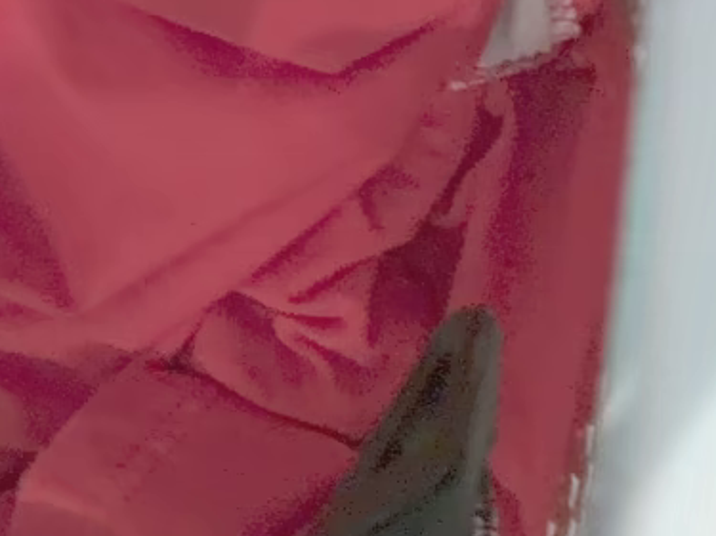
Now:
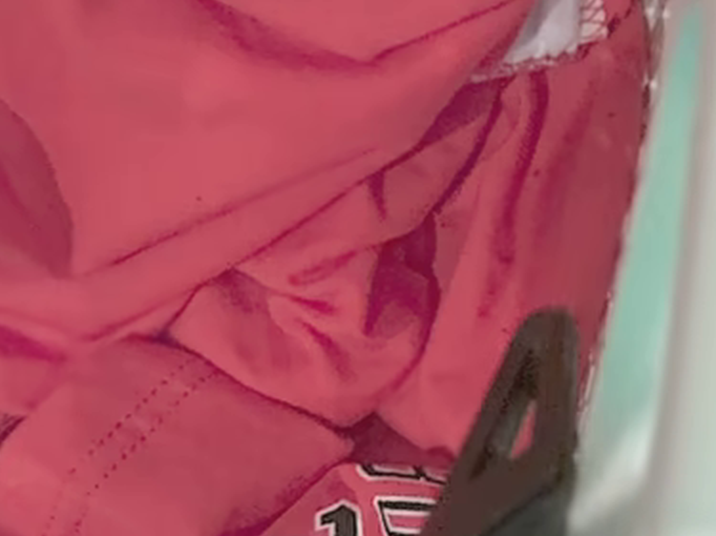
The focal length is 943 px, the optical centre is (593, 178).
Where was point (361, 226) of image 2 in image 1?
moved
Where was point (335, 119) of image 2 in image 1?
moved
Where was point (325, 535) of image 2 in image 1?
out of view
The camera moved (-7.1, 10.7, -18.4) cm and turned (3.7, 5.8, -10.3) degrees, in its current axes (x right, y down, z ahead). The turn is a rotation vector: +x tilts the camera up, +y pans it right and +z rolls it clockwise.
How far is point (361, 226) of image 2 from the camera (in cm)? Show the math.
Same point in image 1: it moved, so can't triangulate
Depth ≈ 19.0 cm
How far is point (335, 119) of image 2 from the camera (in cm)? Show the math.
Same point in image 1: it moved, so can't triangulate
Depth ≈ 16.3 cm
